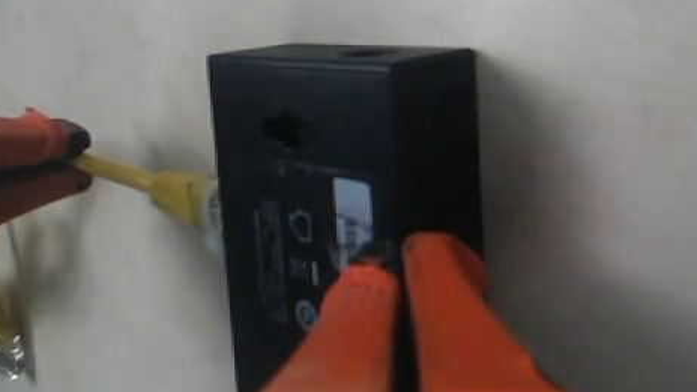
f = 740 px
For a straight-on approach to the pale label near (350, 211), shift the end effector 9 millimetres to the left and 16 millimetres up.
The distance between the lens and the pale label near (350, 211) is 118 millimetres.
